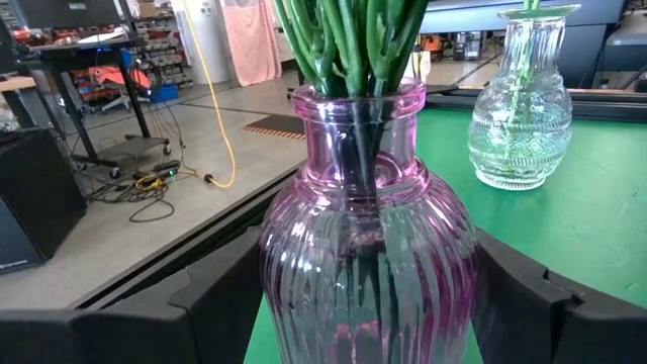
[INFO] point 358,244 observed depth: 0.2 feet
[INFO] depth excess of point 158,27 over point 326,325: 17.7 feet
[INFO] point 120,57 depth (from camera): 8.8 feet
